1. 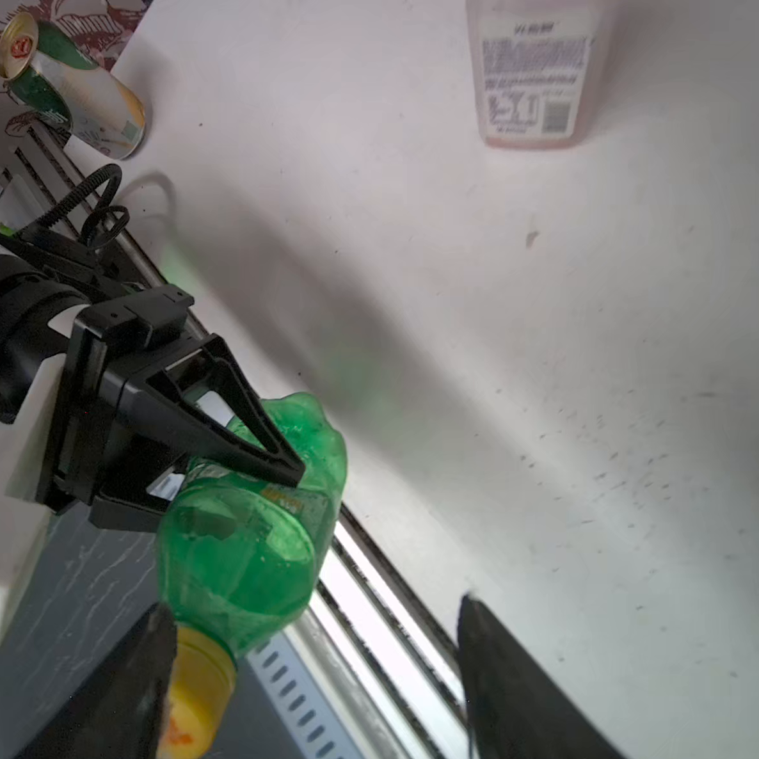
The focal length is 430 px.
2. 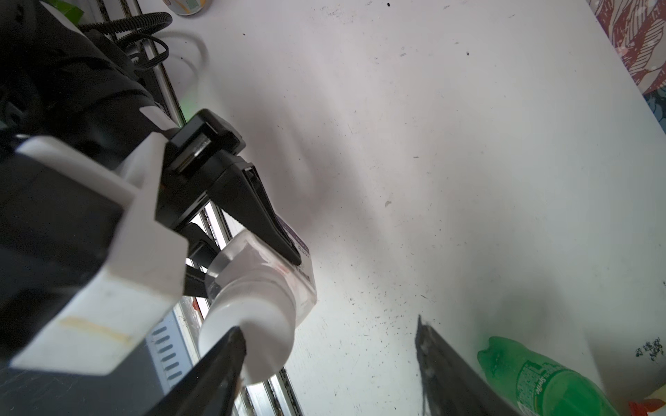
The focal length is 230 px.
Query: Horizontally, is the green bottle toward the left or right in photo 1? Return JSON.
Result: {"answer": "left"}
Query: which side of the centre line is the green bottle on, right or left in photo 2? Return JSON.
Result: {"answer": "right"}
